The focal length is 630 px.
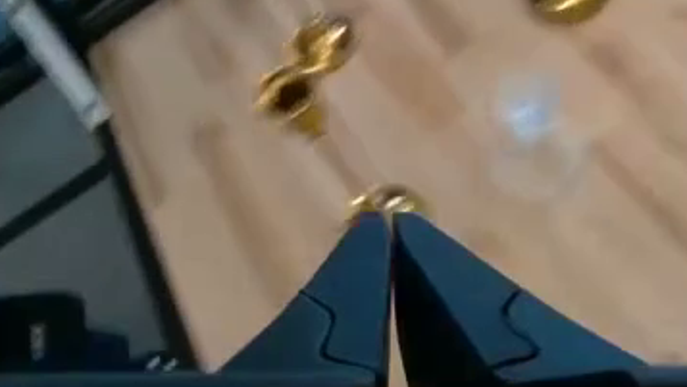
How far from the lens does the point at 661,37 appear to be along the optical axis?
1.503 ft

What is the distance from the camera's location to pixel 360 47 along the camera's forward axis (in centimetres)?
54.5

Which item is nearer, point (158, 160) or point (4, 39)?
point (158, 160)

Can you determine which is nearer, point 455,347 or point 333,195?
point 455,347

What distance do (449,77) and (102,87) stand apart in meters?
0.35

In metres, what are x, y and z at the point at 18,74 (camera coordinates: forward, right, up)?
(0.667, -0.353, 0.130)

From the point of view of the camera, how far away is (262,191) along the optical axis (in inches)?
20.33

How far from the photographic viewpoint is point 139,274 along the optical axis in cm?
52.5

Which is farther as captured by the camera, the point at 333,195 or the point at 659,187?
the point at 333,195

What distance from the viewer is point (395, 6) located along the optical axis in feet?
1.81

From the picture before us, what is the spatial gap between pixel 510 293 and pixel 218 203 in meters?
0.47

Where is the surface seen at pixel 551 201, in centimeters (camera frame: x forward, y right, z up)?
(43.7, 14.4, -0.5)

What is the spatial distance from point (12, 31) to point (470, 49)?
1.614 ft

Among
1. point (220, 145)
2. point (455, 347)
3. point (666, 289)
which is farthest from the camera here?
point (220, 145)

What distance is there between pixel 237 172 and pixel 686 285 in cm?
34.1

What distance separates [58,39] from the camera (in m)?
0.60

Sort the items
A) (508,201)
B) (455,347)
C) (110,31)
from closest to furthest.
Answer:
(455,347), (508,201), (110,31)

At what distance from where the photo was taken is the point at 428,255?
0.288 feet

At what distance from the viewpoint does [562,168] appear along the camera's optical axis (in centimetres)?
44.3

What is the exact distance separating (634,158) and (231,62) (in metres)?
0.36

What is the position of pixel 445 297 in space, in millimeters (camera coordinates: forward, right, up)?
(76, 12, -12)

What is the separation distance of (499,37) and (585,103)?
0.09 m

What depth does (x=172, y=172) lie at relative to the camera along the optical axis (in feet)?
1.82
